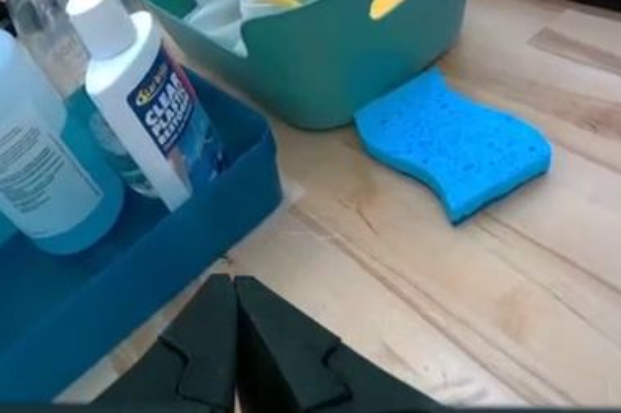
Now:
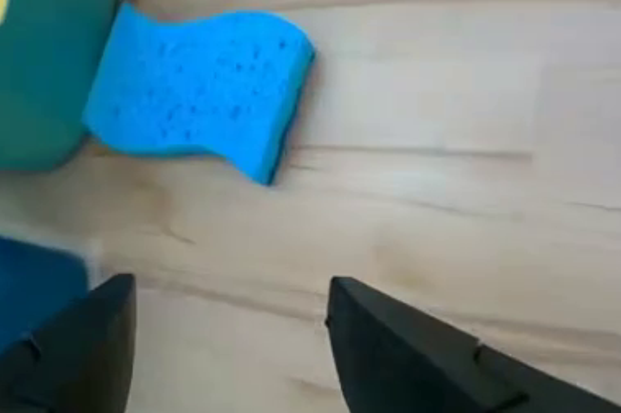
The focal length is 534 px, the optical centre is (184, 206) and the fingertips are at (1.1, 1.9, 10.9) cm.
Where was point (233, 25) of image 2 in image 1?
[504, 120]
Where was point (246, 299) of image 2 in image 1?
[386, 279]
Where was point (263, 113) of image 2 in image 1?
[488, 178]
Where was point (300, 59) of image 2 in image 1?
[538, 165]
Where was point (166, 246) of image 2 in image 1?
[351, 219]
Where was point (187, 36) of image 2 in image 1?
[467, 109]
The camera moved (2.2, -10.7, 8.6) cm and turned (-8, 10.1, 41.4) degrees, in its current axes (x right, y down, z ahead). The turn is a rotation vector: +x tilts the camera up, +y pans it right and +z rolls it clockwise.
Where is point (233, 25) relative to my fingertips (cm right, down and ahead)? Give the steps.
Same point in image 1: (504, 120)
Lens distortion: small
Corrected for the turn = (504, 120) rotated by (8, -10.1, -41.4) degrees = (252, -103)
Parallax in y = -103 - 25 = -128 px
Pixels from centre = -103 - 206 = -309 px
Depth = (focal length * move down - pixels from centre * move ahead) / parallax = (534 * (-10.7) - (-309) * 8.6) / (-128) = (-5713.8 - (-2657.4)) / (-128) = -3056.4 / (-128) = 23.9 cm
Right of the camera = (x - centre x) * depth / focal length = (233 - 184) * 23.9 / 534 = 2.2 cm
Down from the camera = (y - centre y) * depth / focal length = (25 - 206) * 23.9 / 534 = -8.1 cm
Offset = (right, down, depth) - fingertips = (2.2, -8.1, 23.9) - (1.1, 1.9, 10.9) = (1.1, -10.0, 13.0) cm
Would closing now pinch that exact spot? no
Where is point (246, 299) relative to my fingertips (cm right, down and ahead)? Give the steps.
Same point in image 1: (386, 279)
Lens distortion: small
Corrected for the turn = (386, 279) rotated by (8, -10.1, -41.4) degrees = (265, 95)
Parallax in y = 95 - 299 = -204 px
Pixels from centre = 95 - 206 = -111 px
Depth = (focal length * move down - pixels from centre * move ahead) / parallax = (534 * (-10.7) - (-111) * 8.6) / (-204) = (-5713.8 - (-954.6)) / (-204) = -4759.2 / (-204) = 23.3 cm
Right of the camera = (x - centre x) * depth / focal length = (246 - 184) * 23.3 / 534 = 2.7 cm
Down from the camera = (y - centre y) * depth / focal length = (299 - 206) * 23.3 / 534 = 4.1 cm
Offset = (right, down, depth) - fingertips = (2.7, 4.1, 23.3) - (1.1, 1.9, 10.9) = (1.6, 2.2, 12.4) cm
Would closing now pinch that exact spot? no
